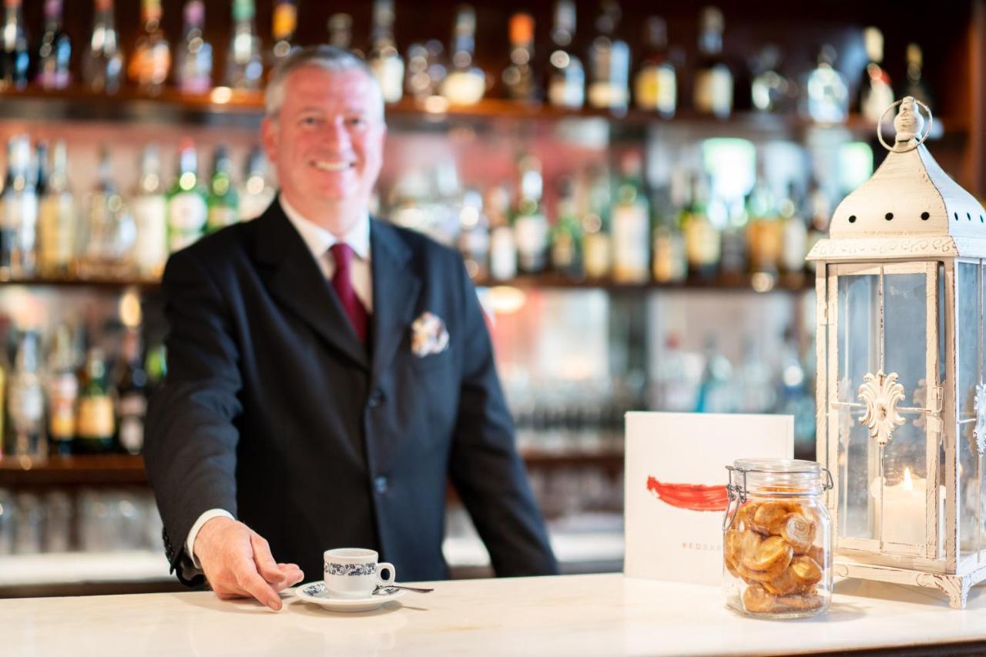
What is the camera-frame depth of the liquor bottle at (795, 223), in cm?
337.7
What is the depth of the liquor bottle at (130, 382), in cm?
306.2
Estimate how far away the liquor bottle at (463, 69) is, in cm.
331.6
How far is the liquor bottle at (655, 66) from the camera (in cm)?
334.8
